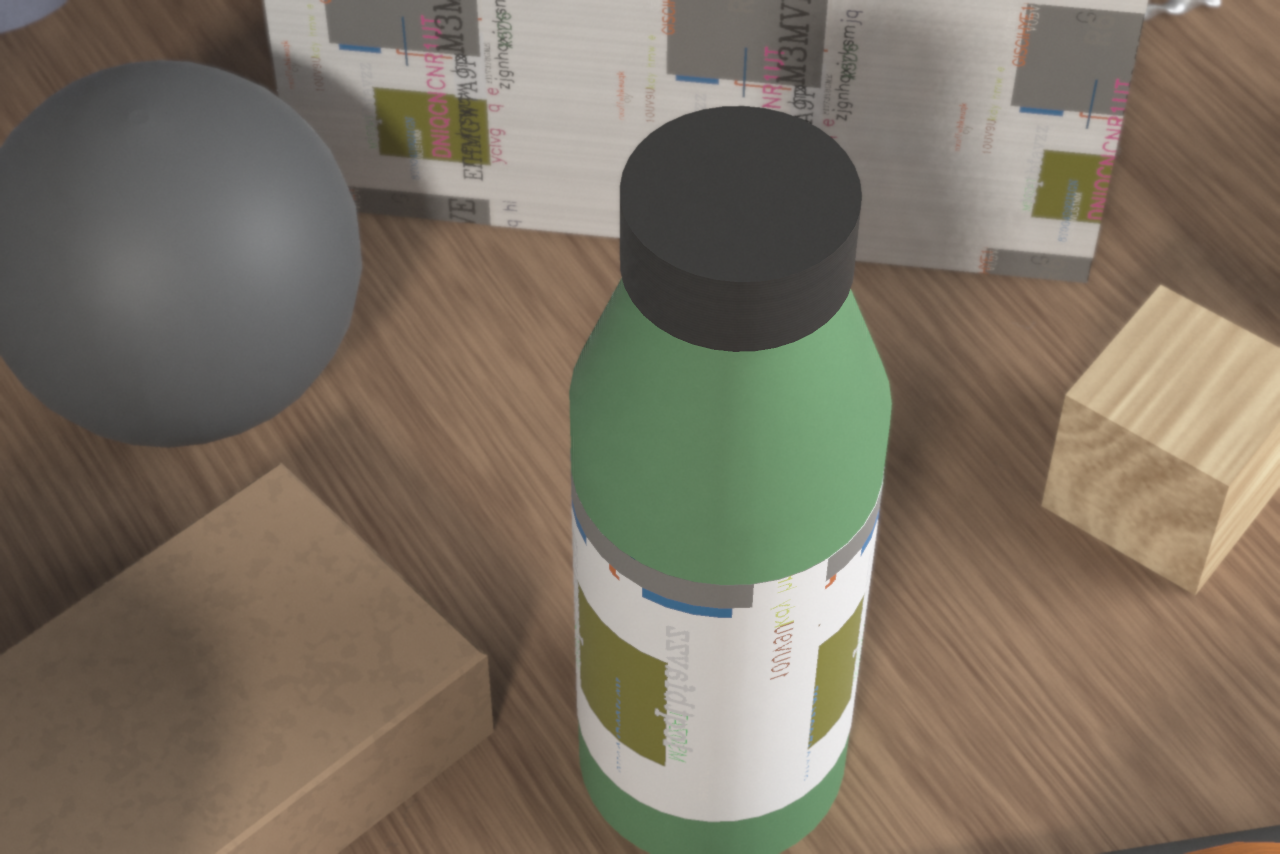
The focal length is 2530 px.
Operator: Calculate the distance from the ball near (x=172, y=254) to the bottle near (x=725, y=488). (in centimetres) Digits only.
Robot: 12.2
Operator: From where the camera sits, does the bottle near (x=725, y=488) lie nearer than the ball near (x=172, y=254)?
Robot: yes
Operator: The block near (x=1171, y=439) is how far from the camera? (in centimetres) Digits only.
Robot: 41.7
